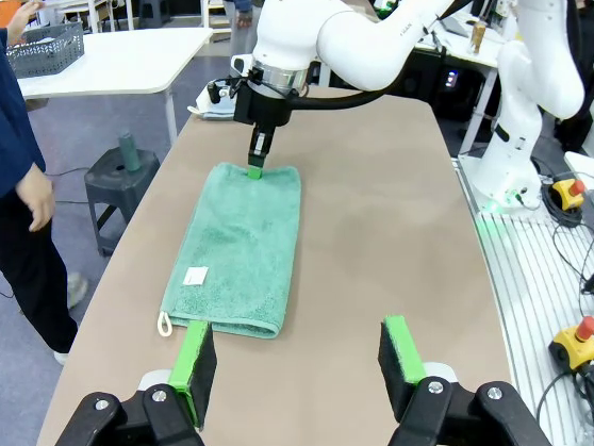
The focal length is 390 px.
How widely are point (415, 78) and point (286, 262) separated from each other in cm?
171.3

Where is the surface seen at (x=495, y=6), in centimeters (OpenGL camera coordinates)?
(154.5, 169.4, -240.8)

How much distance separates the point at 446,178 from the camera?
0.75 metres

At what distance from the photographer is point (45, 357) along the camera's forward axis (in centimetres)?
126.3

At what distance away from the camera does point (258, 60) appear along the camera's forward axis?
1.735 ft

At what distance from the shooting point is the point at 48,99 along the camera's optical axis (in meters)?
2.76

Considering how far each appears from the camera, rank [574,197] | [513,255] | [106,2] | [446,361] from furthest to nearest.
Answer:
1. [106,2]
2. [574,197]
3. [513,255]
4. [446,361]

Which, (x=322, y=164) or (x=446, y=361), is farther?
(x=322, y=164)

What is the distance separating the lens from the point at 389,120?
900mm

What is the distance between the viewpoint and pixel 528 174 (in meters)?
0.88

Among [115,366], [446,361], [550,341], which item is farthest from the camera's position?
[550,341]

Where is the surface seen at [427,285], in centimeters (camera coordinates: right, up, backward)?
(19.7, -9.4, -55.6)

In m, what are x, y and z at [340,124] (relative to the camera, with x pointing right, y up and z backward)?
(0.099, 0.228, -0.869)

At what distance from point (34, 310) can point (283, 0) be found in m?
1.07

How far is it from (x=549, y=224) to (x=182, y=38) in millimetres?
1367

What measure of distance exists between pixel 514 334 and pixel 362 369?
1.321ft

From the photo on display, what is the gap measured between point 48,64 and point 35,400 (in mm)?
1232

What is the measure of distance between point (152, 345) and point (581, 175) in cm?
128.6

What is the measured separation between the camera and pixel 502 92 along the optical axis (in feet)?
2.67

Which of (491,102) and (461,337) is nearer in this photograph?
(461,337)

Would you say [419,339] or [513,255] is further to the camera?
[513,255]

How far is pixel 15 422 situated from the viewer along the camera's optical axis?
104.4 cm

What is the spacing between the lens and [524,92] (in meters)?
0.74
